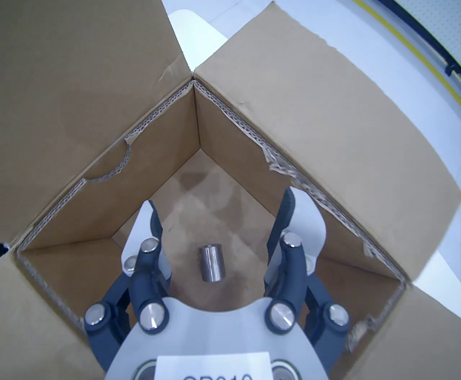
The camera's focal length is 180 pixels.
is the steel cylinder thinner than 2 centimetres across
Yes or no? no
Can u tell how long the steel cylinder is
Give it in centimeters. about 5.3 centimetres
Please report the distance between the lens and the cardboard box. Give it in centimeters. about 24.4 centimetres
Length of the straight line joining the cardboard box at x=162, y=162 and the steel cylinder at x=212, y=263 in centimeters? about 16.1 centimetres
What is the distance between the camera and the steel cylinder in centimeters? about 25.5 centimetres
